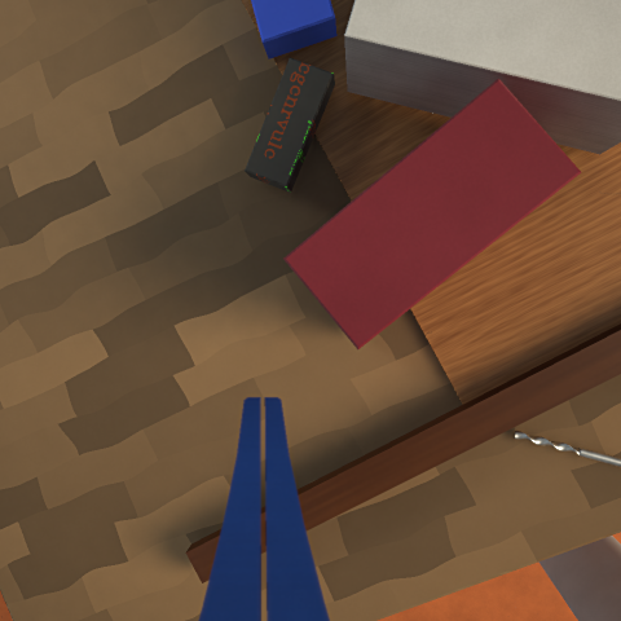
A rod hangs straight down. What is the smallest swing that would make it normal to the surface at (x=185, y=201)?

0°

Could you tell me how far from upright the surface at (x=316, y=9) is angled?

90°

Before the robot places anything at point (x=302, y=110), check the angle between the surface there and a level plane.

0°

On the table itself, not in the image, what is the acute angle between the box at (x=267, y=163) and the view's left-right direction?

67°

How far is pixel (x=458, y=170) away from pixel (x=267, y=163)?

94 mm

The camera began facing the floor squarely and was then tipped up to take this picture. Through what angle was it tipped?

5°

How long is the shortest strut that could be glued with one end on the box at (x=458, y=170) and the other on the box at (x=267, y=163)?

30 mm

